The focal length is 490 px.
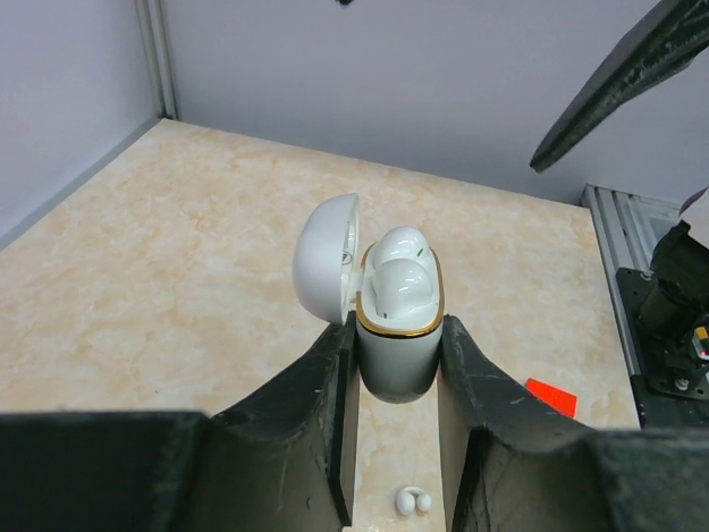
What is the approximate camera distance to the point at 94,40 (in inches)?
27.23

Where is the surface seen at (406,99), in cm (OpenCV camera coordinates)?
(8.4, -26.5, 77.4)

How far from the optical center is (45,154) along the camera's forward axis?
654 mm

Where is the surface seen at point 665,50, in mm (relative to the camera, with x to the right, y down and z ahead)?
(78, -54, 116)

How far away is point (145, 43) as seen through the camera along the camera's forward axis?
0.796 metres

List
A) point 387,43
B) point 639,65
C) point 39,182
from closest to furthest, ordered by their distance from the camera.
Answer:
point 639,65 → point 39,182 → point 387,43

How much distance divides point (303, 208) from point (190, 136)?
0.253m

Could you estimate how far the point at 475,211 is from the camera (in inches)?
28.10

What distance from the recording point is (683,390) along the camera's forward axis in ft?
1.596

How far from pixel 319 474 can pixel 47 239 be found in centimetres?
62.8

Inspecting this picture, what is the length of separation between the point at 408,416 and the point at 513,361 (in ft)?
0.450

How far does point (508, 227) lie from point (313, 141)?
1.229 ft

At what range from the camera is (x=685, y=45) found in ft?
0.377

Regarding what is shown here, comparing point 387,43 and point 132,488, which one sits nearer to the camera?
point 132,488

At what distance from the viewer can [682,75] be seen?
0.656 meters

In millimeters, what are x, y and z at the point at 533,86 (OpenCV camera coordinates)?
(270, -270, 715)

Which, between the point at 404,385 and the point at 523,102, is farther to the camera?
the point at 523,102

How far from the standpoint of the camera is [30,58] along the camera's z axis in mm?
600

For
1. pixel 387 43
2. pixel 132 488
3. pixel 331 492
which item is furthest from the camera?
pixel 387 43

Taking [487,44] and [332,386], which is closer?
[332,386]

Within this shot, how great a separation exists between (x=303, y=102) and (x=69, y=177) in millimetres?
359

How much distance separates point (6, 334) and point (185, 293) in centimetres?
16.2

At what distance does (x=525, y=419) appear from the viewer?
7.2 centimetres
